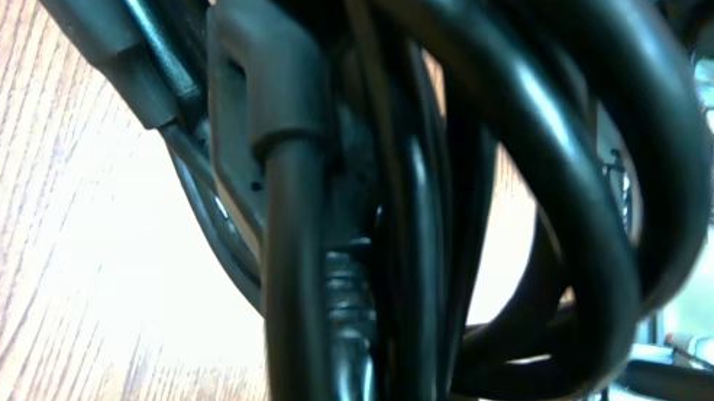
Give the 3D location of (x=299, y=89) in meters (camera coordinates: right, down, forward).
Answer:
(-0.007, -0.014, 0.061)

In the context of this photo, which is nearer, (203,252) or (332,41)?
(332,41)

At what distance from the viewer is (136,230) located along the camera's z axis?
319 millimetres

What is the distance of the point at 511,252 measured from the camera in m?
0.344

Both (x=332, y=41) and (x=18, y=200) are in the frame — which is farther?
(x=18, y=200)

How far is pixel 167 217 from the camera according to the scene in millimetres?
323

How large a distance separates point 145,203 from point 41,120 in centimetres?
8.9

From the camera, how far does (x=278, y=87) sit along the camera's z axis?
6.1 centimetres

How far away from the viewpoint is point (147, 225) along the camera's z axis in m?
0.321

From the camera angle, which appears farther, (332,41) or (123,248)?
(123,248)

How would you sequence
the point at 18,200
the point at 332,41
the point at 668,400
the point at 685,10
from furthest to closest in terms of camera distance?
1. the point at 18,200
2. the point at 668,400
3. the point at 685,10
4. the point at 332,41

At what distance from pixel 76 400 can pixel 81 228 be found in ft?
0.339

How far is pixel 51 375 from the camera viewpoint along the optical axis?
0.296 metres

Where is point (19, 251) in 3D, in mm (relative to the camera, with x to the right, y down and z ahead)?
(-208, 31, 309)

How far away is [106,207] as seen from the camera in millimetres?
320

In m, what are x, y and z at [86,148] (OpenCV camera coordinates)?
(-0.180, -0.035, 0.327)

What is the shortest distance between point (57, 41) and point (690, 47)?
41.8cm

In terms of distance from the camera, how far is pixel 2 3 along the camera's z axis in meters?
0.342

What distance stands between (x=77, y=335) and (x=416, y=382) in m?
0.300

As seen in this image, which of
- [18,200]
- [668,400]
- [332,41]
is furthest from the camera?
[18,200]

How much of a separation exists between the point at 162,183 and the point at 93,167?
0.149ft

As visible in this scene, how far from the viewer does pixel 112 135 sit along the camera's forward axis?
0.331 metres

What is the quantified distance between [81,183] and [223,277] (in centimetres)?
11.1
